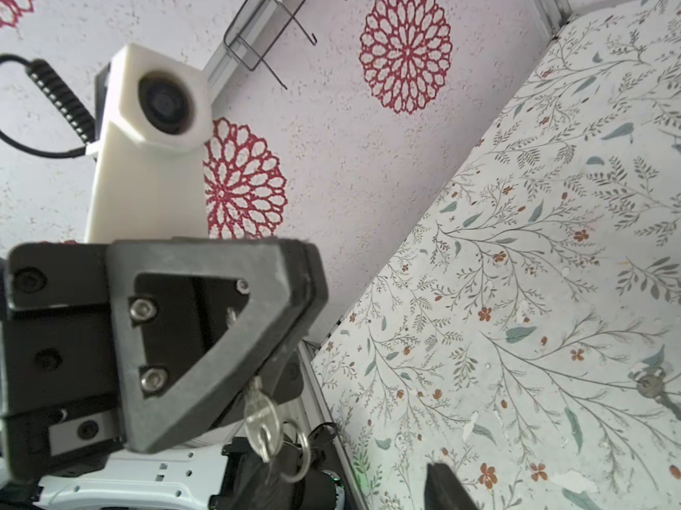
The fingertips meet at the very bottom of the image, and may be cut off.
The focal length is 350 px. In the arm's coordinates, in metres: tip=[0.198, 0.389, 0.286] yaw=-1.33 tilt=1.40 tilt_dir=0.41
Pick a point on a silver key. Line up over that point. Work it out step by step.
Silver key: at (261, 423)
Where the gripper would land: below the image
Gap right in the image ≈ -0.015 m
Gap up in the image ≈ 0.014 m
Image right, in the arm's axes = (cos(yaw), sin(yaw)) = (cos(-1.33), sin(-1.33)) = (0.238, -0.971)
Image up, in the arm's axes = (-sin(yaw), cos(yaw)) = (0.971, 0.238)
Move = gap right × image right + gap up × image up = -0.015 × (0.238, -0.971) + 0.014 × (0.971, 0.238) = (0.010, 0.018) m
Goal = tip + move = (0.198, 0.389) + (0.010, 0.018) = (0.208, 0.407) m
Distance to move = √(0.010² + 0.018²) = 0.021 m
Lined up before moving (within 0.02 m)? 0.021 ≥ 0.02, so no
